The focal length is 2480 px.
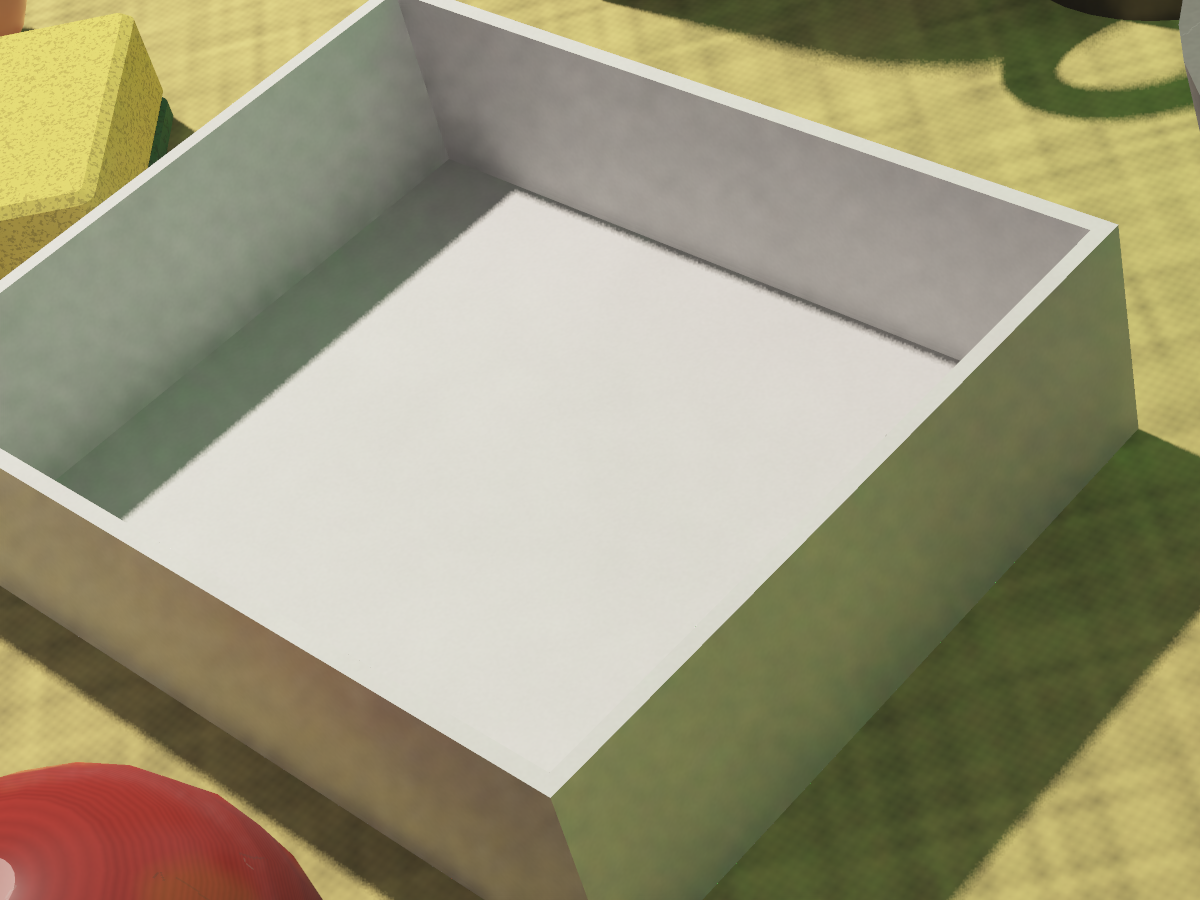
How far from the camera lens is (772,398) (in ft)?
1.451

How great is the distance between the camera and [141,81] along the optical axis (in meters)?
0.537

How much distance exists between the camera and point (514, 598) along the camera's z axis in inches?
16.54

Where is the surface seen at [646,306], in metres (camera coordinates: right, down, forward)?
(0.009, -0.027, 0.469)

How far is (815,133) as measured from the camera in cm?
42.6

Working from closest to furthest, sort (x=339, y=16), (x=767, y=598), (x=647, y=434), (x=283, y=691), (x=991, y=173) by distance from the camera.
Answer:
(x=767, y=598) < (x=283, y=691) < (x=647, y=434) < (x=991, y=173) < (x=339, y=16)

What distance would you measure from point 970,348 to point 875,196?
0.107ft

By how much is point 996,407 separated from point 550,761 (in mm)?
89

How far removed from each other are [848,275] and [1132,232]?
0.056 m

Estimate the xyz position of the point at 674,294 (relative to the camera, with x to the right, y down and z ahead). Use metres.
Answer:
(0.014, -0.029, 0.469)

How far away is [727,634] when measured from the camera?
35.0cm

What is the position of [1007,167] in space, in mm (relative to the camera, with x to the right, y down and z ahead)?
(79, -55, 480)

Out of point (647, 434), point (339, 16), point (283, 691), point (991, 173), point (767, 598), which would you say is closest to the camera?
point (767, 598)

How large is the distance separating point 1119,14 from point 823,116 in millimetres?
64

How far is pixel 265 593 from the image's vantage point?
0.434 m

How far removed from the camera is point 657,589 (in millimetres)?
414

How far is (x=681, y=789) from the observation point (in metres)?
0.355

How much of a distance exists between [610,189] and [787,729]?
0.147 metres

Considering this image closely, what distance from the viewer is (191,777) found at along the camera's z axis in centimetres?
41.1

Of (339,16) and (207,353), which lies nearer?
(207,353)

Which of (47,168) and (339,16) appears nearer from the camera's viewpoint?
(47,168)

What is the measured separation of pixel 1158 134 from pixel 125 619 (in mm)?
216
